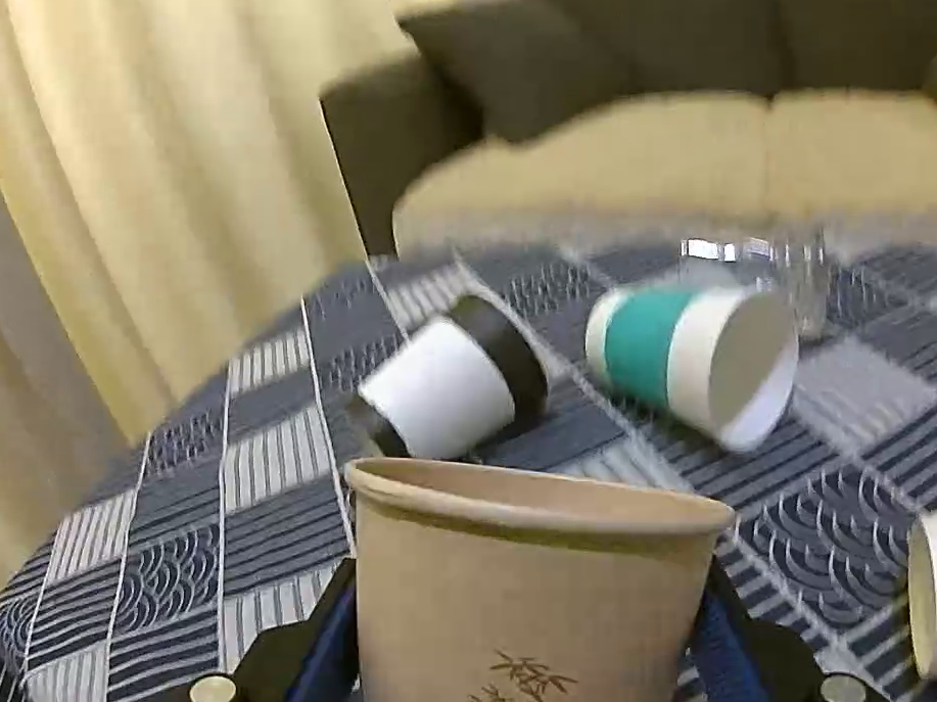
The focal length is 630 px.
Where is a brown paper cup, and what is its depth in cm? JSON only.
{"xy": [527, 611], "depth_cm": 8.1}
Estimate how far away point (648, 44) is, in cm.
107.0
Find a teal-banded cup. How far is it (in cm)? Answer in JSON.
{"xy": [709, 358], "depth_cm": 25.3}
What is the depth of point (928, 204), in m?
0.606
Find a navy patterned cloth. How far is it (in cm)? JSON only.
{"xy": [215, 537], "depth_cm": 32.3}
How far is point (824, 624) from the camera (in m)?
0.202
